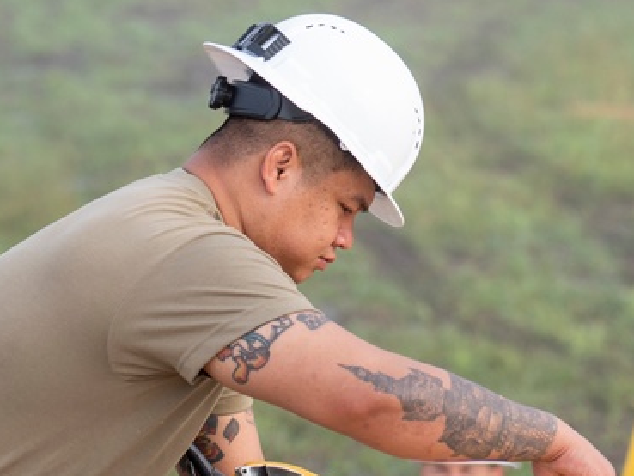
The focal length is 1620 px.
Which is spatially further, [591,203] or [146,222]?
[591,203]

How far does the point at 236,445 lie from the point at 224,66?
1.07 m

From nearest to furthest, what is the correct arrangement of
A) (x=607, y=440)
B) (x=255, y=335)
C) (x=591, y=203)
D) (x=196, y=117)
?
(x=255, y=335) < (x=607, y=440) < (x=591, y=203) < (x=196, y=117)

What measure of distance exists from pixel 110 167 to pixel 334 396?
8248 mm

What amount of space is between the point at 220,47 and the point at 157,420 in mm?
866

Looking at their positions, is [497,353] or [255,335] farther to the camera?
[497,353]

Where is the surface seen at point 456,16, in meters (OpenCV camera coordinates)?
(1.31, -2.09, 15.24)

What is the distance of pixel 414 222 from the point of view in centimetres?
1040

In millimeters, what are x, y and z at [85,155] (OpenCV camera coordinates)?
(-1590, -571, 11467)

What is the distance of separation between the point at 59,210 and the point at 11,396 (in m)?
7.07

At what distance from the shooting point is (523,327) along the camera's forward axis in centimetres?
875

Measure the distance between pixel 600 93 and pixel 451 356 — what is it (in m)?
4.99

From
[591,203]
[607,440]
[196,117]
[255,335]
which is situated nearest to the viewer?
[255,335]

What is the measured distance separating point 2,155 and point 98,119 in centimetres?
101

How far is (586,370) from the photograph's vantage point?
322 inches

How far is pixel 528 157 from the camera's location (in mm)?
11492

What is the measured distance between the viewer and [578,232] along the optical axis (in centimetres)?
1008

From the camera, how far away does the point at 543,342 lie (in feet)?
28.0

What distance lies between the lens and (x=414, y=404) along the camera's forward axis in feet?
10.8

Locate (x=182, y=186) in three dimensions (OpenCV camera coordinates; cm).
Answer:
(-28, -11, 354)

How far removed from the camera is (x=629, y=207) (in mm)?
10492

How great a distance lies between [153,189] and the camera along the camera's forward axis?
3.48 meters

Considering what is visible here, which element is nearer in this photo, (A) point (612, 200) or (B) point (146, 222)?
(B) point (146, 222)
